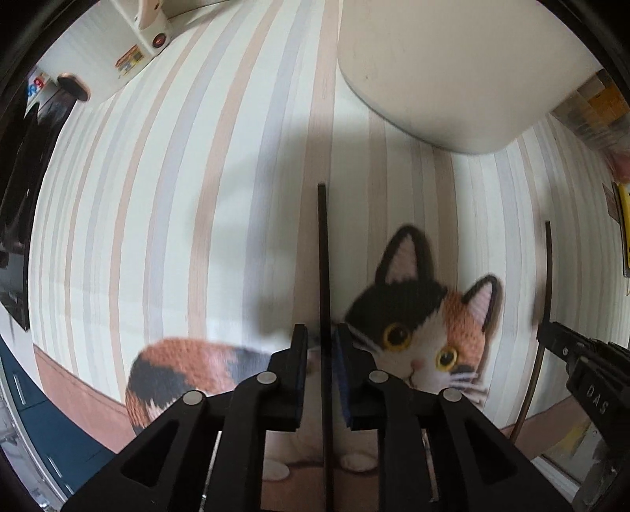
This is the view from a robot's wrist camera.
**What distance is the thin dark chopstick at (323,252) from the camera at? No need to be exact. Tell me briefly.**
5 in from the camera.

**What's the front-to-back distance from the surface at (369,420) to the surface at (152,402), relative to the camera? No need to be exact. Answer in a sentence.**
Depth difference is 3 in.

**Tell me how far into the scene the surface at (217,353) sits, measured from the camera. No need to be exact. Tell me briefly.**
Looks like 5 in.

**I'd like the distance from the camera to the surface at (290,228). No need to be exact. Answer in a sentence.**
The camera is 6 in from the surface at (290,228).

